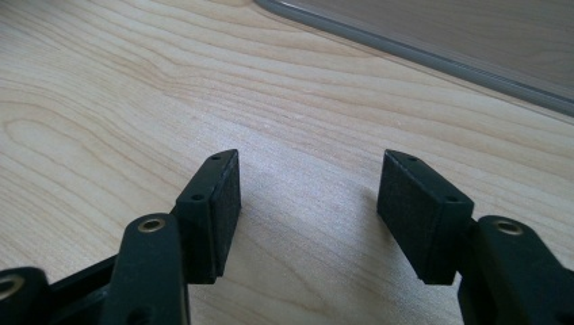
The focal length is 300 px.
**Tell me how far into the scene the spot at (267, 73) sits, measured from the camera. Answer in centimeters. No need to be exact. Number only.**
14

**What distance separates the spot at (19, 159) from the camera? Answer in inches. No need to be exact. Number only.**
5

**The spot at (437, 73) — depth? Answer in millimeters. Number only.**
141

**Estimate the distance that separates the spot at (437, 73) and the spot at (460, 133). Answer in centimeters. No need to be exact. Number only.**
4

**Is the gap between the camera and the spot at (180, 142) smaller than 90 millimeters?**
No

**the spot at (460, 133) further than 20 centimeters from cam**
No

